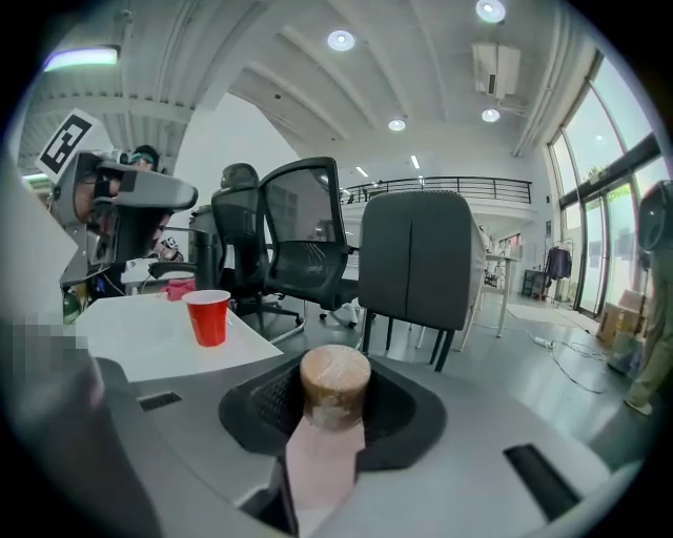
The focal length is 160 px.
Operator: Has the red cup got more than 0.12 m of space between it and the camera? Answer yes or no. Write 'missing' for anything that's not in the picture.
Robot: Yes.
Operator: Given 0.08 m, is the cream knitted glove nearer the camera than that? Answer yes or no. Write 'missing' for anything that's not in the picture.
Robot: missing
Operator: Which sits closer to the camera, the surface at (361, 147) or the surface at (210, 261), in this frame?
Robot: The surface at (210, 261).
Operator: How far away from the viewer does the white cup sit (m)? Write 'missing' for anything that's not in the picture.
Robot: missing
